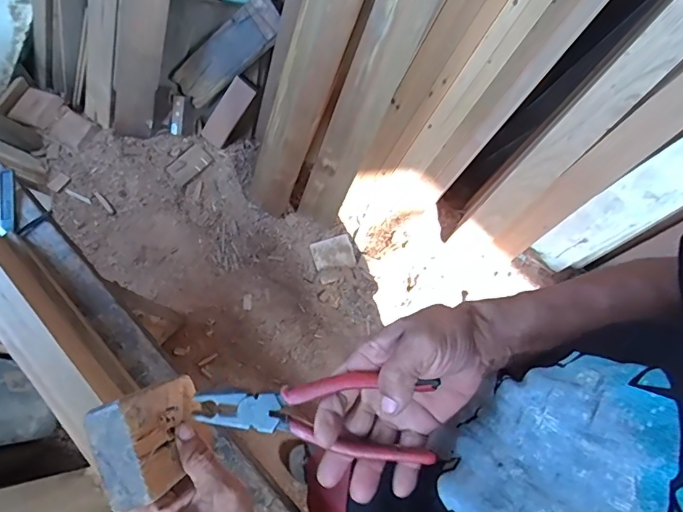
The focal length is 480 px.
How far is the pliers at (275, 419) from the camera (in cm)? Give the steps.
Opposite edges: (204, 423), (424, 448)
True span across the line of sight ≈ 17.5 cm
Span in pixels = √((424 − 204)² + (448 − 423)²) = 221 px
Depth = focal length × true span / span in pixels = 480 × 17.5 / 221 = 38.0 cm
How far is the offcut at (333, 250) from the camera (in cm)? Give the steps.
Opposite edges: (312, 261), (353, 248)
True span across the line of sight ≈ 13.4 cm
Span in pixels = √((353 − 312)² + (261 − 248)²) = 43 px
Depth = focal length × true span / span in pixels = 480 × 13.4 / 43 = 149.6 cm
